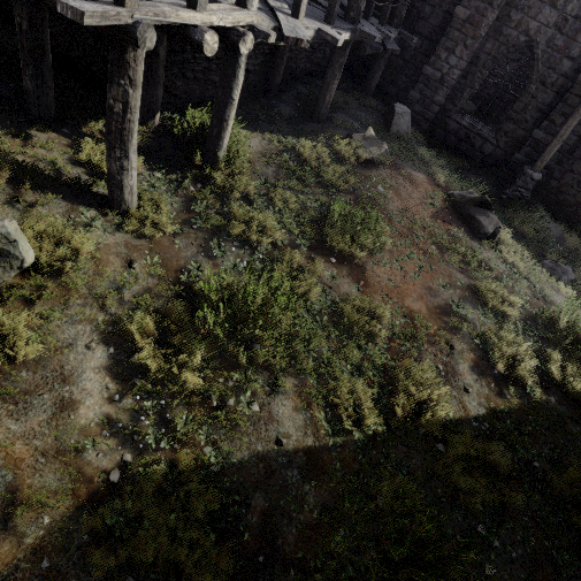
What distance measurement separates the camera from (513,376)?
6.47 m

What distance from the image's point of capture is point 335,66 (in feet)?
31.9

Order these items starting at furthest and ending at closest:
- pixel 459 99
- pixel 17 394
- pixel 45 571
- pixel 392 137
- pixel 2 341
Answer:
pixel 459 99, pixel 392 137, pixel 2 341, pixel 17 394, pixel 45 571

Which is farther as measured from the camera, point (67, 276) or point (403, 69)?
point (403, 69)

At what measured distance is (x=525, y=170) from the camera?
1247cm

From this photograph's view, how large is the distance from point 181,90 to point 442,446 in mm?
9034

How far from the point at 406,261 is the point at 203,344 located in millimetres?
4719

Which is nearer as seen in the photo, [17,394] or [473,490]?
[17,394]

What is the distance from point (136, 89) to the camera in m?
4.88

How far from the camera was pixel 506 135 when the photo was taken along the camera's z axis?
13843 mm

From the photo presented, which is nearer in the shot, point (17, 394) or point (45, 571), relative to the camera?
point (45, 571)

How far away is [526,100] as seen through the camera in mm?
13030

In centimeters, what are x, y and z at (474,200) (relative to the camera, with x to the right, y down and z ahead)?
(463, -229, 918)

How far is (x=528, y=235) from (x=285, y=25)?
9.85 metres

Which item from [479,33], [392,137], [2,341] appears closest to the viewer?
[2,341]

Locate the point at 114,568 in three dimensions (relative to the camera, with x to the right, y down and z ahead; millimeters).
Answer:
(-1598, 2509, 3504)

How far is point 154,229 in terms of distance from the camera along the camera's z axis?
6.00 meters

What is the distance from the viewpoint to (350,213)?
8.29 m

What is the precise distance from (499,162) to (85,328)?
15.6 meters

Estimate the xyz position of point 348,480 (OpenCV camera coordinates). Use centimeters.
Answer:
(68, 225, 456)

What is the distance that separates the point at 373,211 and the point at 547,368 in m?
4.56

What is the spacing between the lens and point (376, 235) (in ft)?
26.0

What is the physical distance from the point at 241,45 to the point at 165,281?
3.94 meters
